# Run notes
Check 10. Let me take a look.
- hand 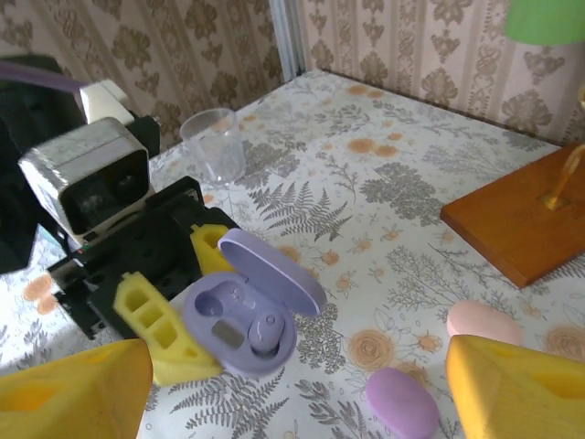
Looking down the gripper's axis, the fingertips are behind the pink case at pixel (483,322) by 17.2 centimetres.
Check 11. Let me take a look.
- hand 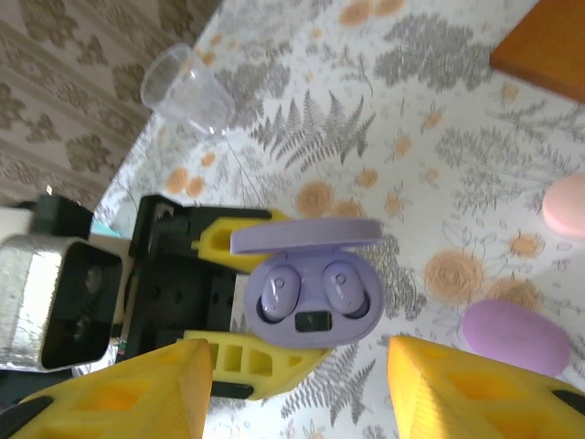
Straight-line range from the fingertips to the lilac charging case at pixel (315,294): 5.4 centimetres.
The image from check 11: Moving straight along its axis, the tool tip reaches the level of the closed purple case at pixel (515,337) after 9.5 centimetres.
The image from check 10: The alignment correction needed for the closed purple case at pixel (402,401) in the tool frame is 8.4 centimetres to the right and 17.5 centimetres down.
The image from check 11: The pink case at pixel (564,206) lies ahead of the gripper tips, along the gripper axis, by 14.0 centimetres.
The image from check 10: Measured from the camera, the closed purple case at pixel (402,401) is 27.8 centimetres away.
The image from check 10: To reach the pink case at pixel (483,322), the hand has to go right.
